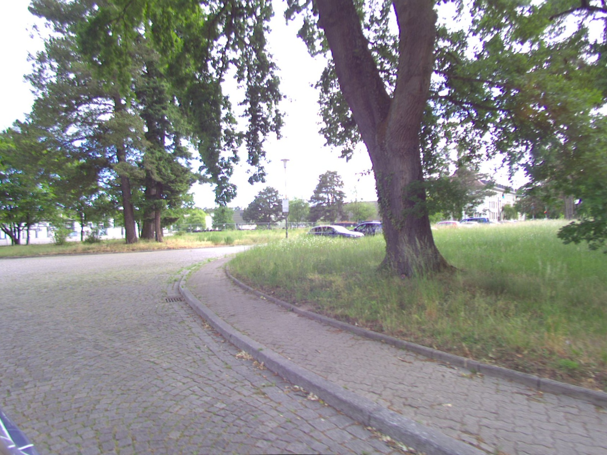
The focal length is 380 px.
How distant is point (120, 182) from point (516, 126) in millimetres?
26320

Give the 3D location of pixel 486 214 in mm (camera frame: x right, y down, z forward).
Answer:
(4168, -298, 8719)

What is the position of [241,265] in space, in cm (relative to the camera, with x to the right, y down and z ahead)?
(-223, 131, 1352)

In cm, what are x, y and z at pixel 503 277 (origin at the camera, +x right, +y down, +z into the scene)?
(376, 92, 722)

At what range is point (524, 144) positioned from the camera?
8.06 meters

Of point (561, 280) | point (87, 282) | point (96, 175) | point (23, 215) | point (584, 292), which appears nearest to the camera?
point (584, 292)

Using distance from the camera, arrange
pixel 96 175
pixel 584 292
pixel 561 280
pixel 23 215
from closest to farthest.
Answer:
pixel 584 292 → pixel 561 280 → pixel 96 175 → pixel 23 215

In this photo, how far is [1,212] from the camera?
40374 mm

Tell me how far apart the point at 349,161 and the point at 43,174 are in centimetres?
2170

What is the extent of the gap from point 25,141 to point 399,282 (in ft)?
77.8

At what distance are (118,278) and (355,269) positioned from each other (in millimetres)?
7724

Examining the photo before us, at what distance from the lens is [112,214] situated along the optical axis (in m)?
27.1

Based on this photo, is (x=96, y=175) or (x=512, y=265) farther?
(x=96, y=175)

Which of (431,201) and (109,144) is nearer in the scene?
(431,201)

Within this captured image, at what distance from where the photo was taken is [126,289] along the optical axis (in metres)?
10.3

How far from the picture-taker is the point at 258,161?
1238 centimetres

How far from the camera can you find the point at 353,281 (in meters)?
7.90

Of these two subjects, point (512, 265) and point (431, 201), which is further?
point (512, 265)

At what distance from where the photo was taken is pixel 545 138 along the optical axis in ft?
25.4

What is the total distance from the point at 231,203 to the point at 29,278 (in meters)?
7.26

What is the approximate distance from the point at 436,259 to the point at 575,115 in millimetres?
3536

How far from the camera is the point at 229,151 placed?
1350 cm

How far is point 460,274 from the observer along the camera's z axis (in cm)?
801
